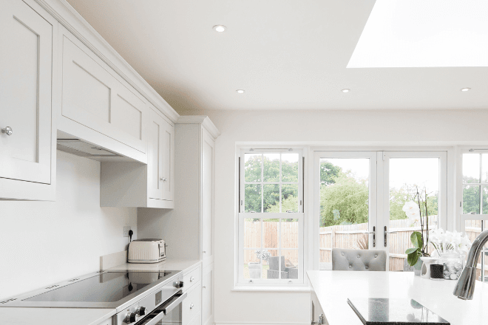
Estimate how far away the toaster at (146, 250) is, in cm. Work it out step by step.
Opposite edges: (127, 250), (165, 250)
Real size ≈ 31.2 cm
Size in pixels = 165 − 127 = 38 px
Focal length ≈ 380 px
Distance = focal length × real size / size in pixels = 380 × 31.2 / 38 = 312.0 cm
